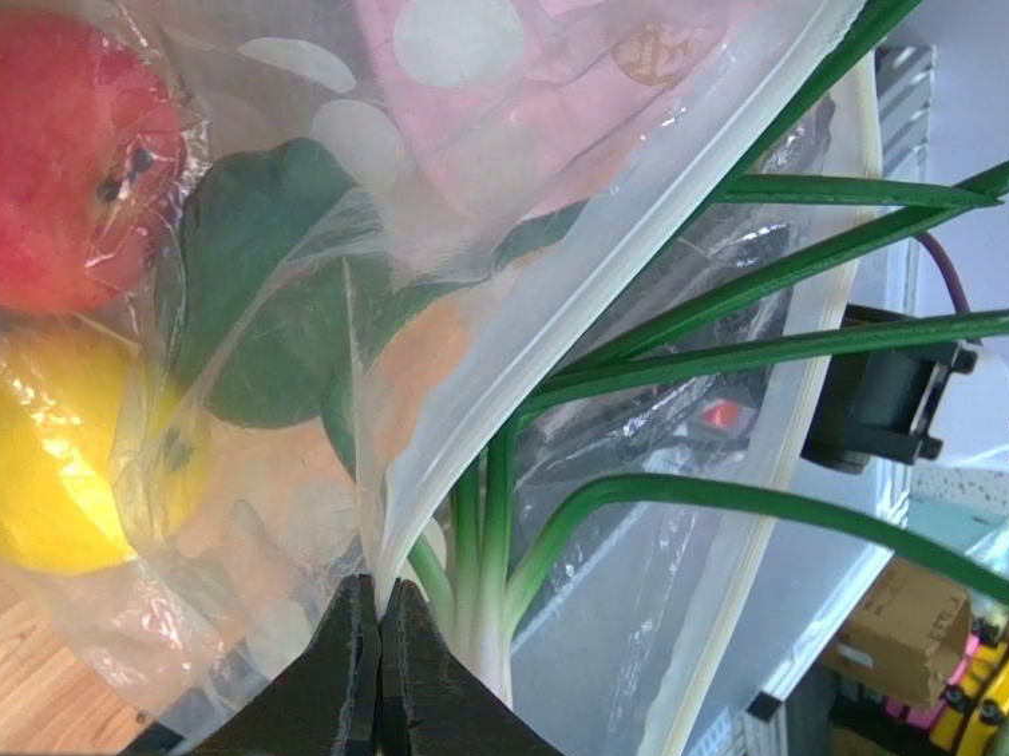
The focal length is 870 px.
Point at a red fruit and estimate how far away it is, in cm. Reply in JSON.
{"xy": [26, 138], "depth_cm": 21.2}
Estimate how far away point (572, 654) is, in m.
0.600
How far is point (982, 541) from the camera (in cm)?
301.8
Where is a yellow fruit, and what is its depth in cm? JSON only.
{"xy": [26, 419], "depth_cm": 24.0}
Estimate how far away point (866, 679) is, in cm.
347.8
